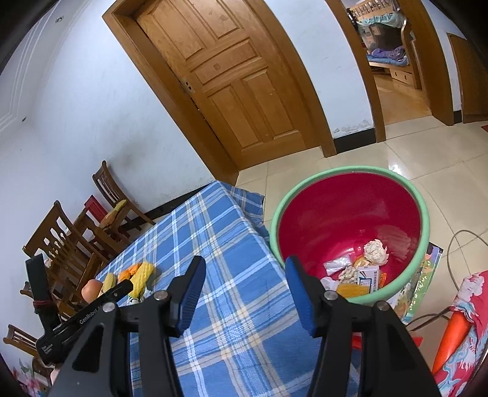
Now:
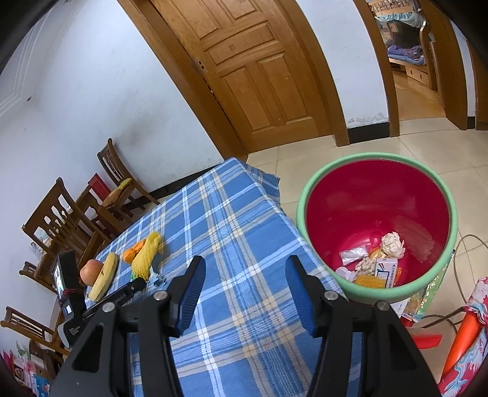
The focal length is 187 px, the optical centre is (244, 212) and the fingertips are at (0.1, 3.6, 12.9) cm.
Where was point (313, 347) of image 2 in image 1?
[282, 349]
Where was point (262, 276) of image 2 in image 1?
[237, 290]
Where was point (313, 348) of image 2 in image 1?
[281, 350]
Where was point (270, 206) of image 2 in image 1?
[245, 227]
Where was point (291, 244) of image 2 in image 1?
[261, 261]
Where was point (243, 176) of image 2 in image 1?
[224, 199]
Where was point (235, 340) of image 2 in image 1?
[215, 344]
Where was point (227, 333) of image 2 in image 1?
[207, 339]
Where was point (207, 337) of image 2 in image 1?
[192, 343]
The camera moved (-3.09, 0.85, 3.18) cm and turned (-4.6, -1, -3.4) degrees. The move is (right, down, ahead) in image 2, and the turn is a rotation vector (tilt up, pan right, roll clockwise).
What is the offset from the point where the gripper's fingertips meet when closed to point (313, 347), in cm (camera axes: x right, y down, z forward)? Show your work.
Same point in image 1: (282, 349)
Lens distortion: too large to triangulate
Depth: about 12.1 cm
Right of the camera: about 5.9 cm
Down from the camera: about 11.5 cm
From the fingertips = (right, down, depth) - fingertips = (5.9, 11.5, 12.1) - (0.1, 3.6, 12.9) = (5.8, 7.9, -0.8) cm
Between the fingers? no
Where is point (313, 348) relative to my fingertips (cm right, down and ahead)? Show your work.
Same point in image 1: (281, 350)
Lens distortion: too large to triangulate
Depth: about 12.0 cm
Right of the camera: about 5.9 cm
Down from the camera: about 11.5 cm
From the fingertips = (right, down, depth) - fingertips = (5.9, 11.5, 12.0) - (0.1, 3.6, 12.9) = (5.8, 7.9, -0.9) cm
Between the fingers? no
